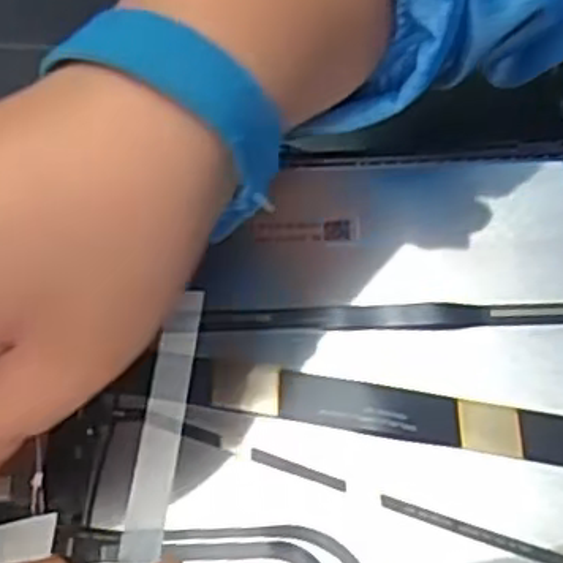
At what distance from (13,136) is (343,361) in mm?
102

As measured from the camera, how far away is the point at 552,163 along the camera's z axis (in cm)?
26.9

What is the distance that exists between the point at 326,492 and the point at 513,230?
0.094 metres

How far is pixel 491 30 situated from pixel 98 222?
0.143 m

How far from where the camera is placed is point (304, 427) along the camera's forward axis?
0.751 ft

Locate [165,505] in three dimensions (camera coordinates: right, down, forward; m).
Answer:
(-0.028, 0.053, 0.222)

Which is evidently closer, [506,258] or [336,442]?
[336,442]

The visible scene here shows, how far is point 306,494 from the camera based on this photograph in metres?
0.220

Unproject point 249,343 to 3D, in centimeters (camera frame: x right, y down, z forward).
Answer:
(-0.8, 1.7, 24.4)

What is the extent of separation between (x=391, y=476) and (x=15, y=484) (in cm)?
9.2

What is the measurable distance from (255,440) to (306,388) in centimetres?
1.9

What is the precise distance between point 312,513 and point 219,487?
0.078ft

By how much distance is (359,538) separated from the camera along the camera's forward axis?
0.212 meters

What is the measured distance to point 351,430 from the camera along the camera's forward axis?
22.7 cm

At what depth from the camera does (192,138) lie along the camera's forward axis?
193 mm

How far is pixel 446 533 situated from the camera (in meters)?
0.211

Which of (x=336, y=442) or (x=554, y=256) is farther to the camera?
(x=554, y=256)

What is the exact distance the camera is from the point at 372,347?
0.240m

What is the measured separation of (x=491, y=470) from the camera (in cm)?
21.8

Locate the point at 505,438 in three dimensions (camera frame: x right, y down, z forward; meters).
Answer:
(0.055, 0.038, 0.222)
